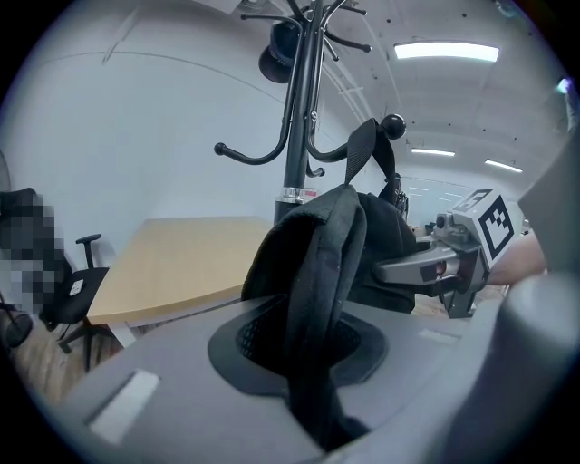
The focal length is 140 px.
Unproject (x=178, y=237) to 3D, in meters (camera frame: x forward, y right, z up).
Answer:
(0.558, -0.552, -0.046)

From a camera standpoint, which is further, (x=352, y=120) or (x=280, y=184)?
(x=352, y=120)

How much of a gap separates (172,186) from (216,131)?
57.5 centimetres

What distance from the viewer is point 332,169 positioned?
88.90 inches

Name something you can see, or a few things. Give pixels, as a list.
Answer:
- ball-tipped hook (393, 124)

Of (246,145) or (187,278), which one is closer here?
(187,278)

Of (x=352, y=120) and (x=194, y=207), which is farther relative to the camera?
(x=352, y=120)

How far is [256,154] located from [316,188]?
2.733ft

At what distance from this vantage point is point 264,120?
1.193 metres

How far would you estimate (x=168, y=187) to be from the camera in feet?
2.613

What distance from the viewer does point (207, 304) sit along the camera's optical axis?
27.7 cm

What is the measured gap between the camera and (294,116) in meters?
0.172

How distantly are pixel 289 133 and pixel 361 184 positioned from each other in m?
3.917

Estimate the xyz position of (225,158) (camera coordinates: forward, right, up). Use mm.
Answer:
(1058, -578, 620)

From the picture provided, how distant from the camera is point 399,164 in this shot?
12.527 feet

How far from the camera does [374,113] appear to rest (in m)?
2.223

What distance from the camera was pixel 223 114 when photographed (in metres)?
0.912

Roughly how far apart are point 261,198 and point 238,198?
0.871 feet
